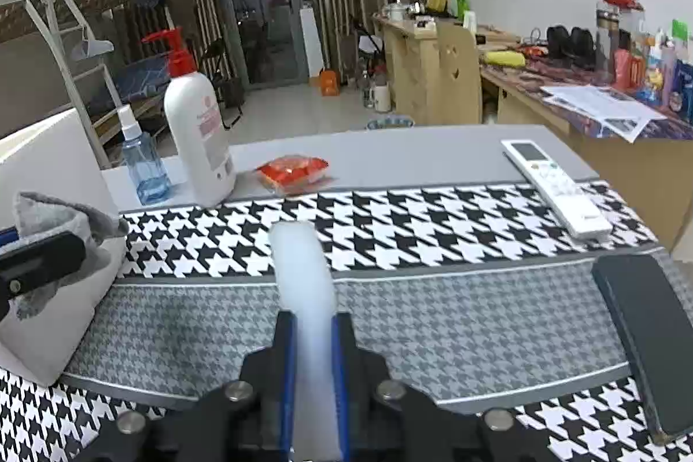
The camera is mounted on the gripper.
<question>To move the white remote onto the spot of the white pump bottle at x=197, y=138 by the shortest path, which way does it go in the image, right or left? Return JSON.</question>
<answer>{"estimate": "left"}</answer>
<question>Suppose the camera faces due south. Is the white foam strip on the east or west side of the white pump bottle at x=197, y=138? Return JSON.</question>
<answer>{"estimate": "west"}</answer>
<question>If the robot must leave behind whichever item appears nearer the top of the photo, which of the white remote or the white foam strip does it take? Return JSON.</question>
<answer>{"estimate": "the white foam strip"}</answer>
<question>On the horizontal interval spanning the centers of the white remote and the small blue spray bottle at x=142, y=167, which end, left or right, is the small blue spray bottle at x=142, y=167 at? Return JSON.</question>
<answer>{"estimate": "left"}</answer>
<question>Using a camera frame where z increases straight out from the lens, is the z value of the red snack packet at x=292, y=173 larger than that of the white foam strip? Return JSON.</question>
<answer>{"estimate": "yes"}</answer>
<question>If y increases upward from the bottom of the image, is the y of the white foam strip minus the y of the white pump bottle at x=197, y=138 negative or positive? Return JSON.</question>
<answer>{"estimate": "negative"}</answer>
